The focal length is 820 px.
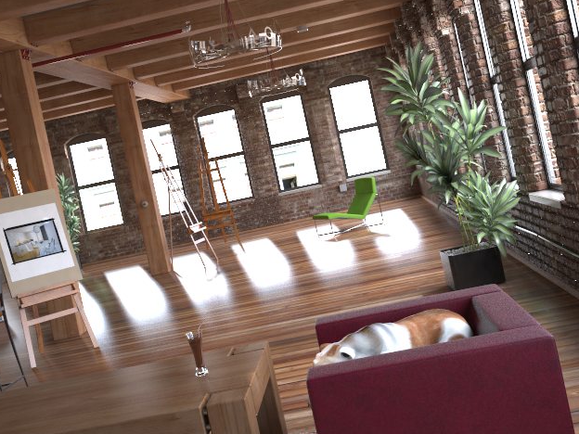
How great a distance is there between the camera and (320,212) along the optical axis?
696 inches

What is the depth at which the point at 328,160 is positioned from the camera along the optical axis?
17.6 meters

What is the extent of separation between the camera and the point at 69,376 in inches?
266

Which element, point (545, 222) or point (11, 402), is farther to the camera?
point (545, 222)

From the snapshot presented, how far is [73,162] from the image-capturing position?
18.1m

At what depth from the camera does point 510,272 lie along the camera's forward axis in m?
7.23

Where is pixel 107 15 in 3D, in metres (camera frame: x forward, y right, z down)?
(8.37, -1.89, -2.09)

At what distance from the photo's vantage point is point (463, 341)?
9.77 ft

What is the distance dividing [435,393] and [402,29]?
10320 mm

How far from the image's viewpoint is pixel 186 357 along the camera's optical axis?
12.8 ft

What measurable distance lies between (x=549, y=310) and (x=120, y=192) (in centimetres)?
1356

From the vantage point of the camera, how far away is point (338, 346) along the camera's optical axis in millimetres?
3336

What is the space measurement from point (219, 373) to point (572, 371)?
75.9 inches

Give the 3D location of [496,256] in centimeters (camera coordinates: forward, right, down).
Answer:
(681, 170, 32)

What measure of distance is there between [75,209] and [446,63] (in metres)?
10.4

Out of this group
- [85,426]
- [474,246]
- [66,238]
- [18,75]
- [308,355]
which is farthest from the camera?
[18,75]

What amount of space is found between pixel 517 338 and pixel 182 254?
43.2 feet

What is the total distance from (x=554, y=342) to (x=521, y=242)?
484 centimetres

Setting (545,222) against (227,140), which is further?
(227,140)

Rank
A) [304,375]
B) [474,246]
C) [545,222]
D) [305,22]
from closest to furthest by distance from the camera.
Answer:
1. [304,375]
2. [545,222]
3. [474,246]
4. [305,22]

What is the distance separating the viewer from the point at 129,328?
849 centimetres

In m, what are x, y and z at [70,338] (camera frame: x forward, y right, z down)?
(8.69, -2.31, 1.27)

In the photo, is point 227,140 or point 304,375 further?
point 227,140
